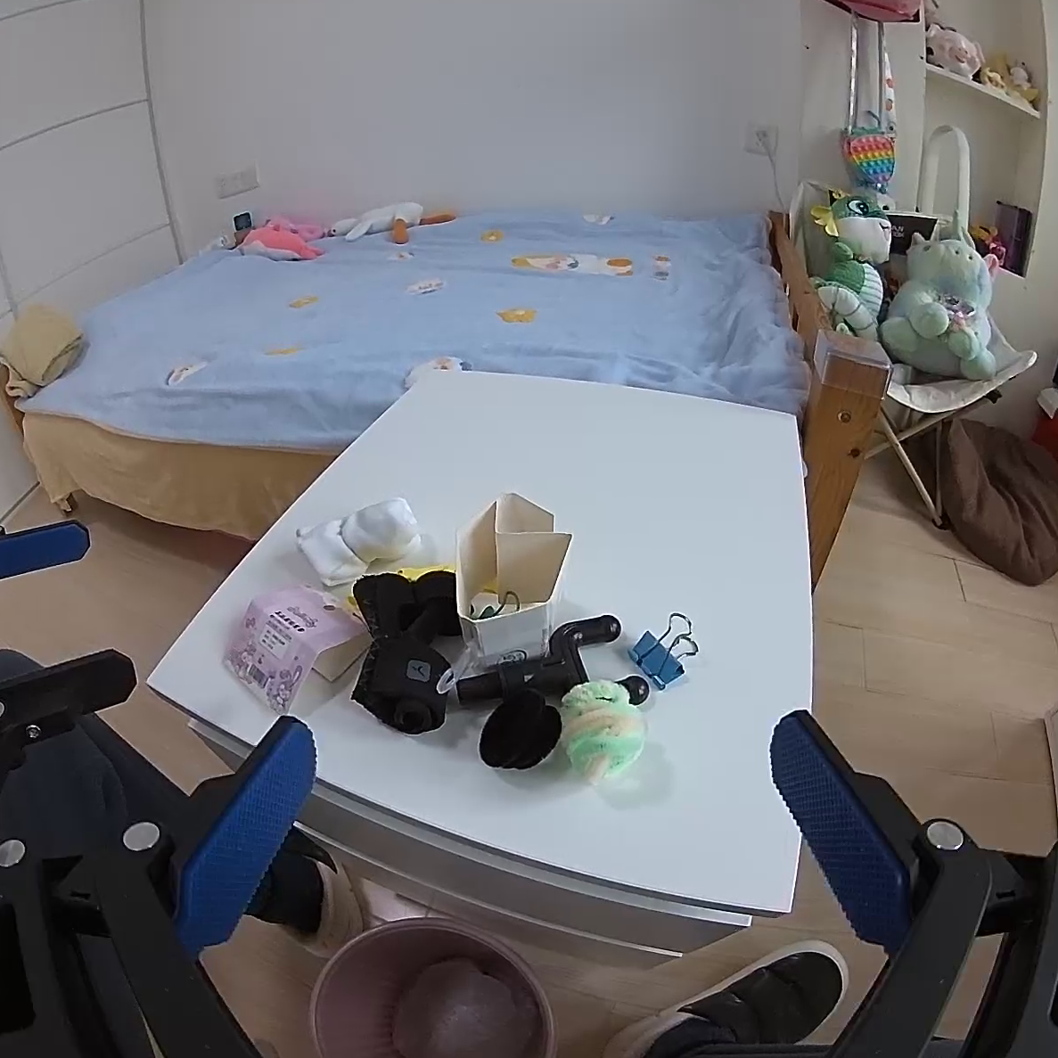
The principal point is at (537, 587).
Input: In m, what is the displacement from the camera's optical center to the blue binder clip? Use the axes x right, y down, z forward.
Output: (0.057, 0.039, 0.246)
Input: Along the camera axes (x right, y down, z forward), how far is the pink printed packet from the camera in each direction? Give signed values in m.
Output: (-0.127, 0.038, 0.250)
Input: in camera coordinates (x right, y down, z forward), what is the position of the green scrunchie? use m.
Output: (0.023, 0.060, 0.193)
